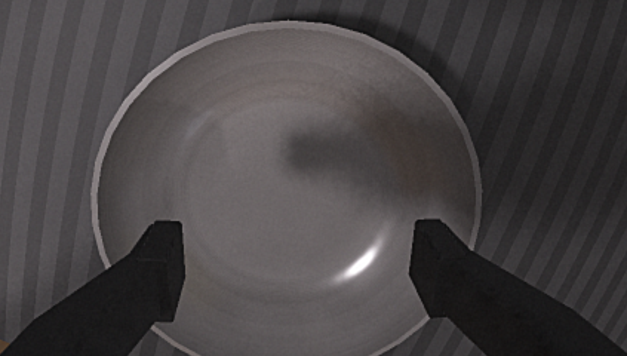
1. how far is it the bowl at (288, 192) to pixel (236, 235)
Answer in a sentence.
The distance is about 0.036 meters.
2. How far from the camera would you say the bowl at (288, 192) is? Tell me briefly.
0.258 meters.
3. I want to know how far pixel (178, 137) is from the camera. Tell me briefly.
Looks like 0.237 meters.
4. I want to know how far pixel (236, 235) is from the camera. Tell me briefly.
Around 0.265 meters.
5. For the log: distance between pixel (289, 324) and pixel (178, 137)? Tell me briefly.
About 0.115 meters apart.
